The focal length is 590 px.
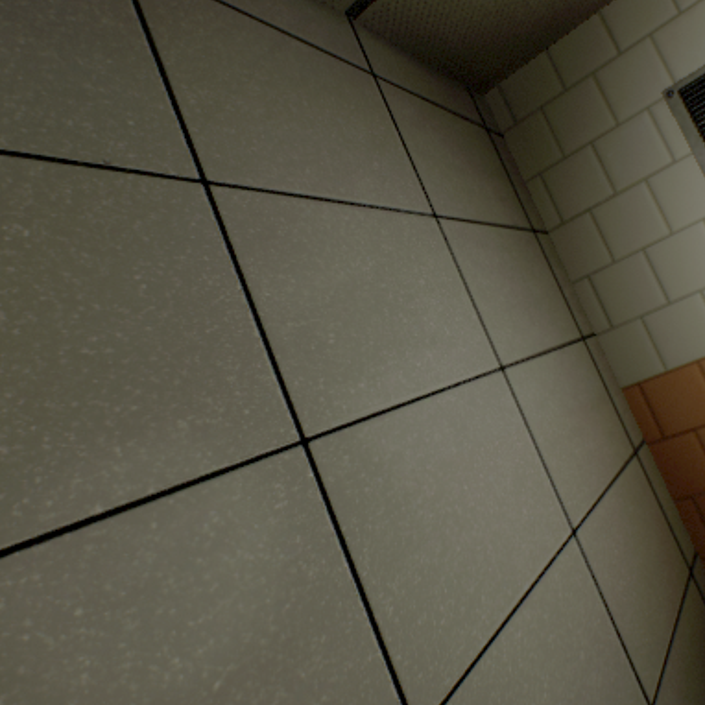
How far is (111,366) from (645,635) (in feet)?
5.32

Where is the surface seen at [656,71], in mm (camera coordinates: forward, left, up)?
(2130, -1196, 1111)

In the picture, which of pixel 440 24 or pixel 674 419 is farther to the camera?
pixel 674 419

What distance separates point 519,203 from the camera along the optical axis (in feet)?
7.68

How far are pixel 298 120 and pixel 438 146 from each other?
716 millimetres

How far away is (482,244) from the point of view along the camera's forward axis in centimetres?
189

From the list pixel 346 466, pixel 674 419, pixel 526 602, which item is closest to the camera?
pixel 346 466

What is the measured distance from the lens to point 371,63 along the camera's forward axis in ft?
5.92

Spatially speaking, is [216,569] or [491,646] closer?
[216,569]

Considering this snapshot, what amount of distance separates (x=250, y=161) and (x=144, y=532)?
730 mm

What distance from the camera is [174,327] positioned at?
36.0 inches

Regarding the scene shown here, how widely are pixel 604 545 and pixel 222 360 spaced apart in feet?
4.29

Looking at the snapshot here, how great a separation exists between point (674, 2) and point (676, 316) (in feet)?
3.98

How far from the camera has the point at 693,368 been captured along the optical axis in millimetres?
2188

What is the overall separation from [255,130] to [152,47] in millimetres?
228

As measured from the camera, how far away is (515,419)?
1576 millimetres

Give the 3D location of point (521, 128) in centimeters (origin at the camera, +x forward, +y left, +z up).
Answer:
(250, -75, 100)

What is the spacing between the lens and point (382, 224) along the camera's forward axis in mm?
1470

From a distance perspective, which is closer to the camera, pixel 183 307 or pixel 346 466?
pixel 183 307

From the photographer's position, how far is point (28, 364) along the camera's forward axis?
754mm

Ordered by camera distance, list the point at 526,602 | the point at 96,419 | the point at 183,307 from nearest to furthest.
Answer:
the point at 96,419 → the point at 183,307 → the point at 526,602

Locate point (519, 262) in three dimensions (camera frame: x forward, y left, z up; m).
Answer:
(2.07, -0.61, 0.33)

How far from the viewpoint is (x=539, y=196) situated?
97.9 inches
